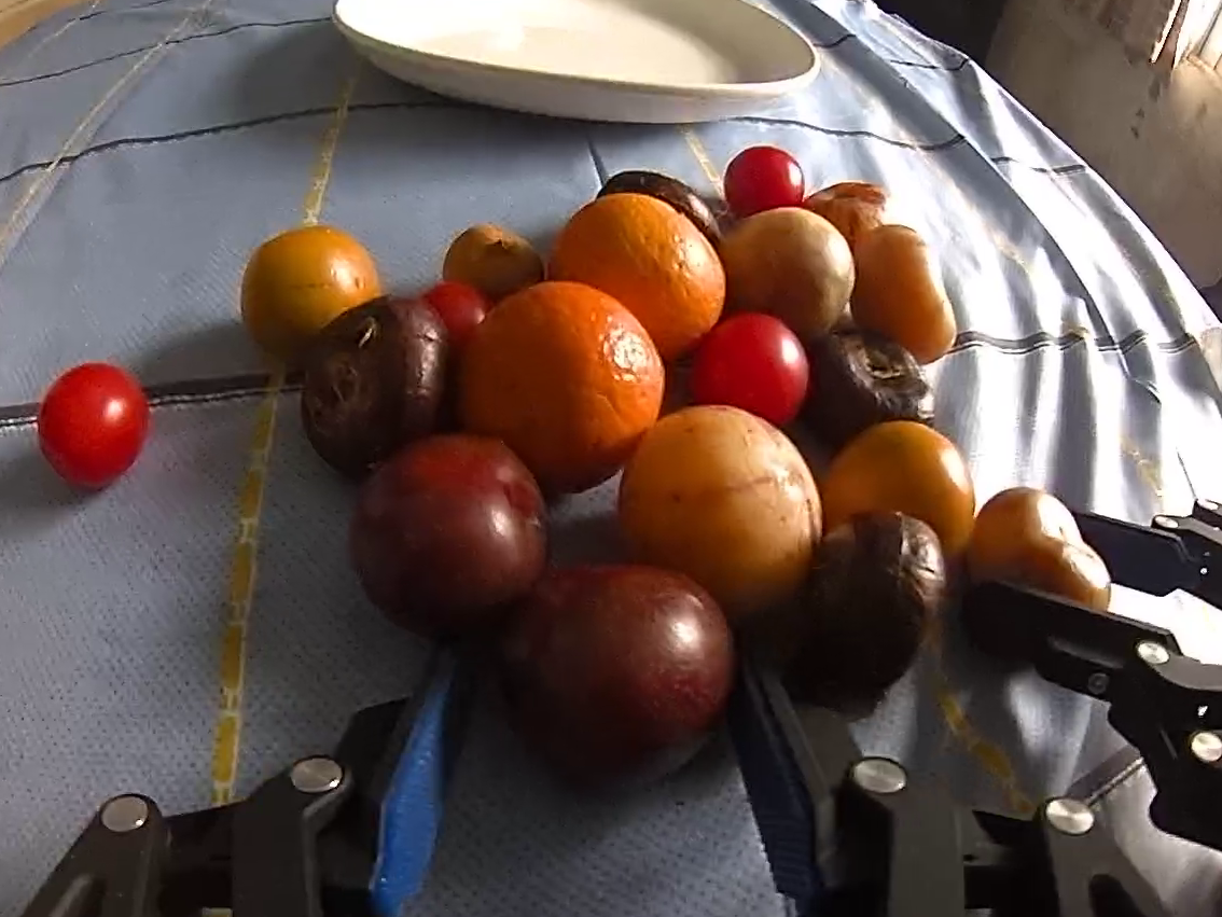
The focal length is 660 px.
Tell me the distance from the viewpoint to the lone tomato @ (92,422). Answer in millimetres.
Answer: 122mm
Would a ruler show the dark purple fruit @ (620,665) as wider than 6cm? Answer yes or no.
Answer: No
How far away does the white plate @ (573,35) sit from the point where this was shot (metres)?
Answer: 0.324m
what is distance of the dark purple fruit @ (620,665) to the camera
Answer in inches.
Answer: 3.8in
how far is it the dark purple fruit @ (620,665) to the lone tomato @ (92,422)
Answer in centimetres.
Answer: 13.1cm
